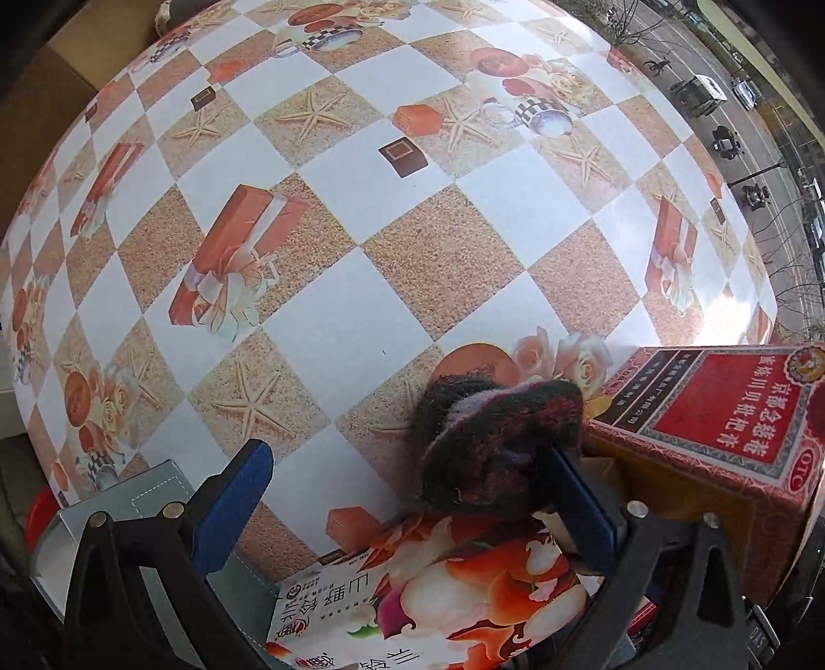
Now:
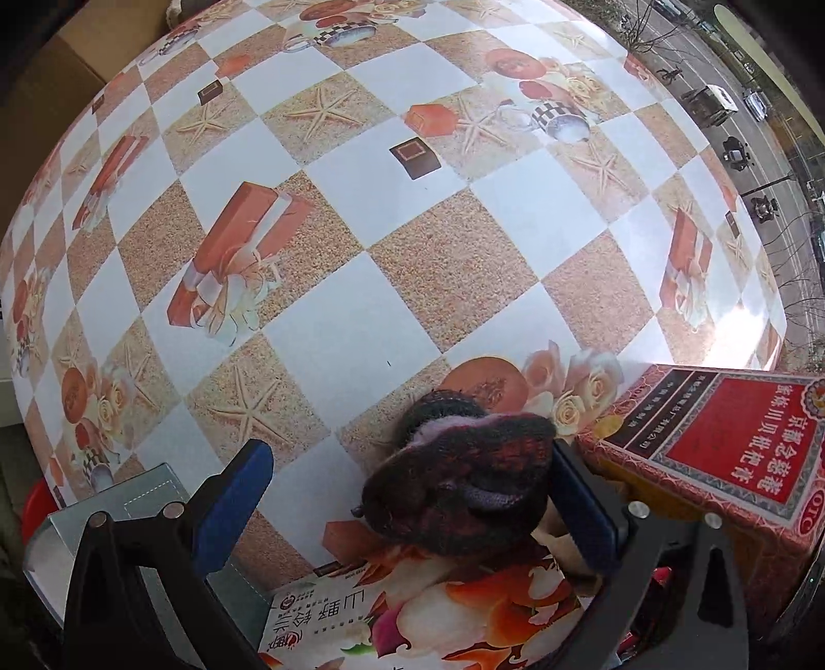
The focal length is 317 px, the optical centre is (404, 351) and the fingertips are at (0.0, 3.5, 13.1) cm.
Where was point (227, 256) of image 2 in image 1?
[226, 256]
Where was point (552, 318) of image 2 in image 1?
[539, 305]
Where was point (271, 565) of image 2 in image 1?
[277, 556]
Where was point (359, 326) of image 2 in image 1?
[354, 318]
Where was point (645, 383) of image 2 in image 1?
[632, 365]
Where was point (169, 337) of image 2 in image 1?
[172, 336]
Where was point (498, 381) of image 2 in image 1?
[489, 366]
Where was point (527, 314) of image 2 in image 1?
[515, 302]
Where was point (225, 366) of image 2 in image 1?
[227, 361]
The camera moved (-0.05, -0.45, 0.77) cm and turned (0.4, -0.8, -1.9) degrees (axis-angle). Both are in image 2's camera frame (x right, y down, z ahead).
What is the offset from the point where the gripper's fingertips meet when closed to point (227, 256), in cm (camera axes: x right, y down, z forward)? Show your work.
In image 1: (226, 256)
Lens distortion: too large to triangulate
Estimated depth ≈ 14.7 cm
Right of the camera ≈ -9.6 cm
Down from the camera ≈ -5.1 cm
From the fingertips = (right, down, depth) - fingertips = (-9.6, -5.1, 14.7) - (0.0, 3.5, 13.1) = (-9.6, -8.6, 1.6) cm
Is that point where the fingertips would close? no
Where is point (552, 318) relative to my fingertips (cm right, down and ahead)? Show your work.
In image 1: (539, 305)
Lens distortion: small
With the camera's turn undone = (539, 305) rotated by (-0.4, 0.8, 1.9) degrees = (546, 312)
Disparity in x = 546 - 552 = -6 px, too small to triangulate
Estimated depth ≈ 15.4 cm
Right of the camera ≈ 7.8 cm
Down from the camera ≈ -1.8 cm
From the fingertips = (right, down, depth) - fingertips = (7.8, -1.8, 15.4) - (0.0, 3.5, 13.1) = (7.8, -5.3, 2.3) cm
Is that point where the fingertips would close? no
